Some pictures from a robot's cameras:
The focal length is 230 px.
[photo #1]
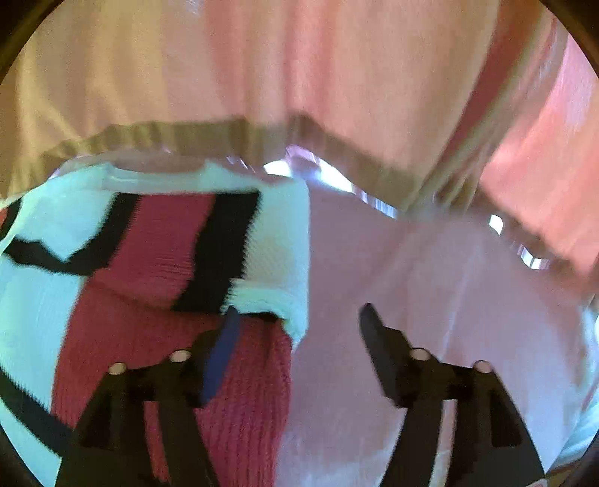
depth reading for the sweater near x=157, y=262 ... 188 mm
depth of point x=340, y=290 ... 231 mm
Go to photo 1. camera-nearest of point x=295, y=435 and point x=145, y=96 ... Point x=295, y=435
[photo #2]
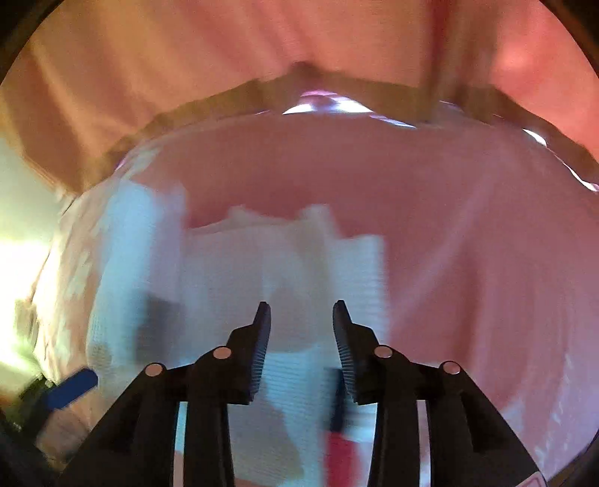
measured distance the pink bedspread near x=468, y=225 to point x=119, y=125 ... 614 mm
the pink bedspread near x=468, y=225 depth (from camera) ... 189 mm
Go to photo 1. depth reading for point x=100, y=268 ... 174 mm
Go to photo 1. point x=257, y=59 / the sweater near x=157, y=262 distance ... 229 mm
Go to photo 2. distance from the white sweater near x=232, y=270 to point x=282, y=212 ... 81 mm
